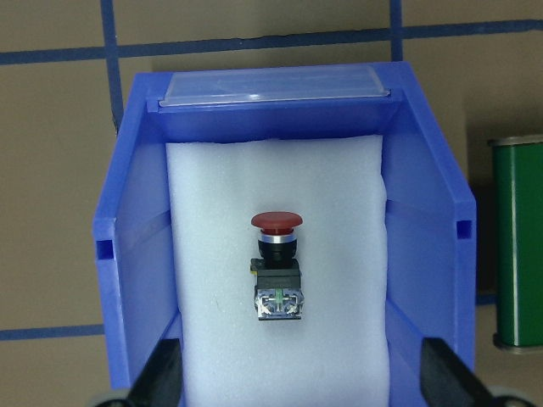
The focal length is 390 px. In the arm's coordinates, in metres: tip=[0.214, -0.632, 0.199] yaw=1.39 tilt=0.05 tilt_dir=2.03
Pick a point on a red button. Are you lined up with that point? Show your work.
Red button: at (276, 224)
Where the gripper would land: (285, 268)
Error right in the image ≈ -0.006 m
Error up in the image ≈ 0.033 m
Image right, in the arm's axes = (cos(yaw), sin(yaw)) = (cos(1.39), sin(1.39)) = (0.180, 0.984)
Image up, in the arm's axes = (-sin(yaw), cos(yaw)) = (-0.984, 0.180)
Move = error right · image right + error up · image up = -0.006 · (0.180, 0.984) + 0.033 · (-0.984, 0.180) = (-0.034, 0.000) m
New position = tip + move = (0.214, -0.632) + (-0.034, 0.000) = (0.180, -0.632) m
Length of the move = √((-0.034)² + 0.000²) = 0.034 m
Lined up (within 0.02 m)? 0.034 ≥ 0.02, so no
